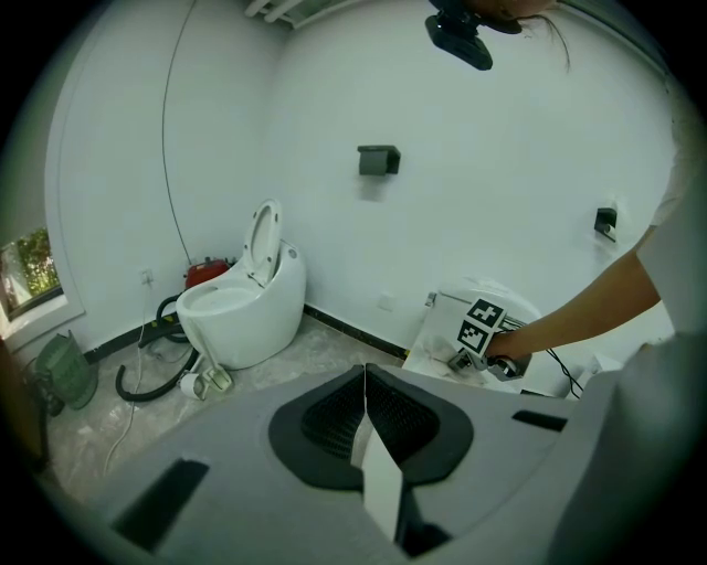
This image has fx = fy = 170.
Input: What's the length of the vector from the spot at (x=354, y=212) to the spot at (x=432, y=309)?
[A] 94 centimetres [B] 63 centimetres
Output: B
Input: What's the length of the vector from the spot at (x=309, y=203) to the spot at (x=270, y=275)?
[A] 137 centimetres [B] 34 centimetres [C] 54 centimetres [D] 86 centimetres
Output: C
Input: What's the length of the vector from the spot at (x=500, y=220) to the spot at (x=439, y=185)?
[A] 30 centimetres [B] 20 centimetres [C] 13 centimetres
Output: A
Input: Distance from camera: which is greater, the spot at (x=432, y=309) or the spot at (x=260, y=192)?
[A] the spot at (x=432, y=309) [B] the spot at (x=260, y=192)
Output: B
Input: Report the depth value at the spot at (x=439, y=185).
[A] 62 centimetres [B] 162 centimetres [C] 100 centimetres [D] 263 centimetres
Output: A
Input: Which sits further from the lens, the spot at (x=500, y=220) or the spot at (x=309, y=203)?
[A] the spot at (x=500, y=220) [B] the spot at (x=309, y=203)
Output: B
Input: Is the spot at (x=354, y=212) less than 37 centimetres out from the lens?
[A] No [B] Yes
Output: A
Input: what depth is the spot at (x=270, y=275) at
[A] 98 centimetres [B] 49 centimetres [C] 69 centimetres
Output: C
